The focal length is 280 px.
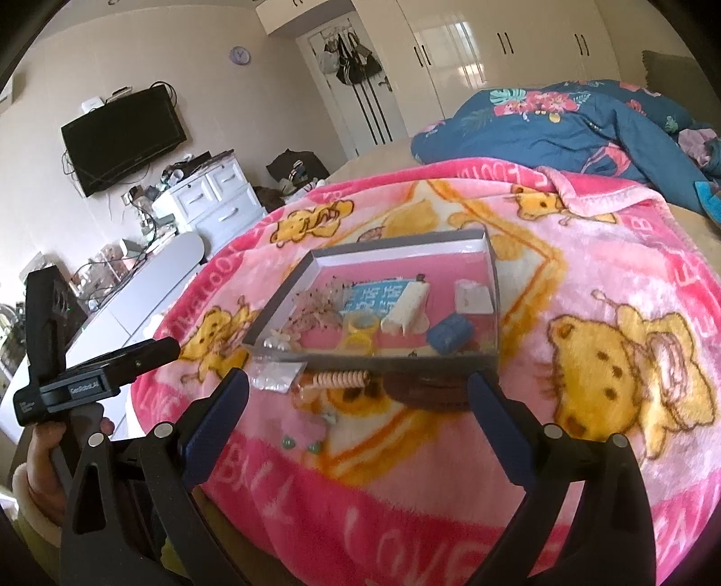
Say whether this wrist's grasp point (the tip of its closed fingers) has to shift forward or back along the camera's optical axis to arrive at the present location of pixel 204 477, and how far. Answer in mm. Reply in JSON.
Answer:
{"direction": "back", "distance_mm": 65}

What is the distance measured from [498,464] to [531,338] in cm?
14.0

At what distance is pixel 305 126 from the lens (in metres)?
2.569

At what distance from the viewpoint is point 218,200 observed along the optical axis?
4.547 feet

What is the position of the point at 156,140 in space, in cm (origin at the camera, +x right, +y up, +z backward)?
(-121.5, 93.8, -113.3)

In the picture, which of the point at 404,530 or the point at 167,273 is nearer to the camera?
the point at 404,530

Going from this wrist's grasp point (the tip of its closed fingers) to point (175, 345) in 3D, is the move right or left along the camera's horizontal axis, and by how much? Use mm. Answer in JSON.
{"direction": "left", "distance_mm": 142}

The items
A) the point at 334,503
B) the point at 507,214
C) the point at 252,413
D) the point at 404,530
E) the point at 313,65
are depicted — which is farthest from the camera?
the point at 313,65

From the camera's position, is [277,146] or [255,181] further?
[277,146]

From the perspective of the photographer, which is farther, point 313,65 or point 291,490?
point 313,65

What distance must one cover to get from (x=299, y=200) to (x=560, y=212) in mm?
670

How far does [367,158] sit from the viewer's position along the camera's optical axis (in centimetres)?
130.9

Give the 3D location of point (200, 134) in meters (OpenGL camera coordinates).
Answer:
(-1.135, 1.166, -1.502)

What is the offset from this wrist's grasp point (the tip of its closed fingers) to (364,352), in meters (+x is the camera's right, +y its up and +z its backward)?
(0.006, -0.023, -0.162)

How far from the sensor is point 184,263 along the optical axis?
3.842 ft

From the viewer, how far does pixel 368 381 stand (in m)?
0.271

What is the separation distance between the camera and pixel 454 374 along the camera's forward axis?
0.781ft

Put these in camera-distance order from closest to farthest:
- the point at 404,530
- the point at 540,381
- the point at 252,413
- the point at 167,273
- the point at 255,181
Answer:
the point at 404,530, the point at 540,381, the point at 252,413, the point at 167,273, the point at 255,181

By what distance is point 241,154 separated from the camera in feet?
6.143

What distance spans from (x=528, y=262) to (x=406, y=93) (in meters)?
2.591

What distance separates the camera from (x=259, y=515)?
182 mm

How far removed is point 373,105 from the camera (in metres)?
2.717

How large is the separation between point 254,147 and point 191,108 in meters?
0.703

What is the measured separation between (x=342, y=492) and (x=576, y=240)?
1.434 ft

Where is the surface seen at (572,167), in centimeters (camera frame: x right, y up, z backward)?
(48.2, 28.9, -43.0)

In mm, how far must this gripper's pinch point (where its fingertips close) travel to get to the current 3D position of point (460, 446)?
133

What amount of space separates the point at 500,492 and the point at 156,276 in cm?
137.9
